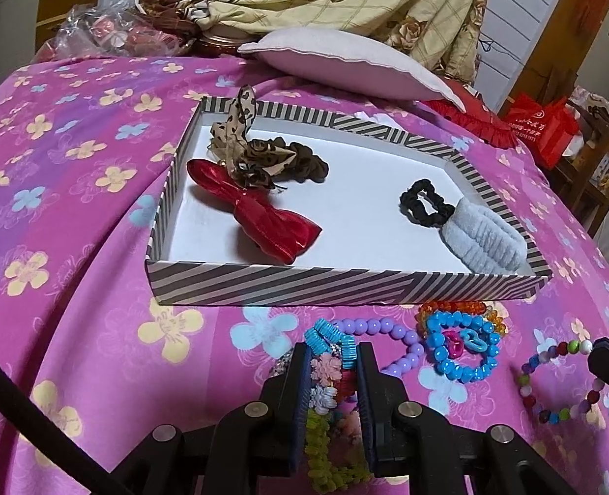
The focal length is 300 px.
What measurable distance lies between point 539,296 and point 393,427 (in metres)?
0.292

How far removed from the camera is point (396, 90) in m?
0.498

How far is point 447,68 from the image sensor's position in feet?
2.845

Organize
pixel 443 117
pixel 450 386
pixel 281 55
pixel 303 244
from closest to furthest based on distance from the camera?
pixel 450 386, pixel 303 244, pixel 281 55, pixel 443 117

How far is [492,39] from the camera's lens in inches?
33.48

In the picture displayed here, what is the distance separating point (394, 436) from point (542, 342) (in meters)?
0.241

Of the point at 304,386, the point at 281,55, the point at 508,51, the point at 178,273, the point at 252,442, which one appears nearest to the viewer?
the point at 252,442

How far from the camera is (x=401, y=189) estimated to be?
0.306 meters

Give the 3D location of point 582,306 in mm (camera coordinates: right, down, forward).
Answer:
(368, 70, 269)

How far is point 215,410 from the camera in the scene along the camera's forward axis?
12.2 centimetres

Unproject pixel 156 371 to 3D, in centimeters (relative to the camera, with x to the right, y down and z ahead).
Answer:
(-7.5, 5.9, 12.7)

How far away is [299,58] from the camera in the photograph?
41.1 cm

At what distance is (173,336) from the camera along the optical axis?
0.143 metres

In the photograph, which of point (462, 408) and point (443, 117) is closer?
point (462, 408)

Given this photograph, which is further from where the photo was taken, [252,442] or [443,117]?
[443,117]

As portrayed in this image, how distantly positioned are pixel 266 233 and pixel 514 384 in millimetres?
205

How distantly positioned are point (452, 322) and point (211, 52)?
2.770 feet

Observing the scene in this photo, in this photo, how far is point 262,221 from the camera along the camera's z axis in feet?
0.532

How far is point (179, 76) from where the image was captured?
423 mm

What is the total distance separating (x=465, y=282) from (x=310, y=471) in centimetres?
15.4

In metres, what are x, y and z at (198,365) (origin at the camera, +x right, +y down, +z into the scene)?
(-0.054, 0.057, 0.136)

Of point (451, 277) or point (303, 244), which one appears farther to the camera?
point (303, 244)

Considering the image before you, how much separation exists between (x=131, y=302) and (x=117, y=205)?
0.077 m
